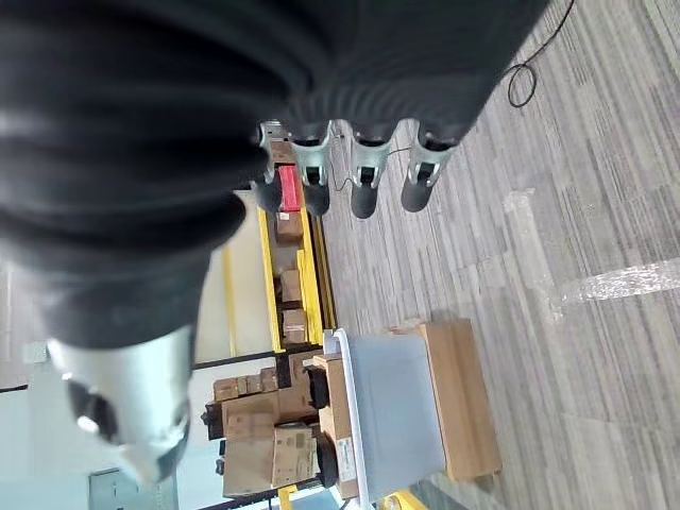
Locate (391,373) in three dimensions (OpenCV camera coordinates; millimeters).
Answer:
(233, 350, 1132)

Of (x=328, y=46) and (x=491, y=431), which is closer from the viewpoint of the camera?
(x=328, y=46)

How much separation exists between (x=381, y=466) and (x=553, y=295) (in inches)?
28.50

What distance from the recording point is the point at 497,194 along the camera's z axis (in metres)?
1.044

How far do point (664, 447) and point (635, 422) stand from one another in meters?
0.066

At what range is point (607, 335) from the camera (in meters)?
0.781

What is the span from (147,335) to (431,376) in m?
1.237

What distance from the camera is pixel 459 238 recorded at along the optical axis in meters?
1.248

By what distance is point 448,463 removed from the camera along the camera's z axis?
112.7 cm

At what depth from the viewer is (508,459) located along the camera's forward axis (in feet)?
3.721

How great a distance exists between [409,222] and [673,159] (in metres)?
0.999

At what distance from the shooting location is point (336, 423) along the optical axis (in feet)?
3.536

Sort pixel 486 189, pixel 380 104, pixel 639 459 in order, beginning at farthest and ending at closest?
pixel 486 189 → pixel 639 459 → pixel 380 104

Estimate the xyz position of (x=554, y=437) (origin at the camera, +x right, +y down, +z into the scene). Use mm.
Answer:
(659, 476, 950)

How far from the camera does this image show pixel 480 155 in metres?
1.091

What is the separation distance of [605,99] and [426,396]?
0.952 metres

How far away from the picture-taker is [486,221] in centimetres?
110.5

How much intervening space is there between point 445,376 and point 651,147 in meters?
0.837

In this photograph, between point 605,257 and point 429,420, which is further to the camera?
point 429,420

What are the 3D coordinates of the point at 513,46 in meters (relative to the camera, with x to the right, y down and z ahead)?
(0.041, -0.048, 0.071)

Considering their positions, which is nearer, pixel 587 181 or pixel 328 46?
pixel 328 46

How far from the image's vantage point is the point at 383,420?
43.11 inches

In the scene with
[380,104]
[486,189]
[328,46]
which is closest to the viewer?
[328,46]
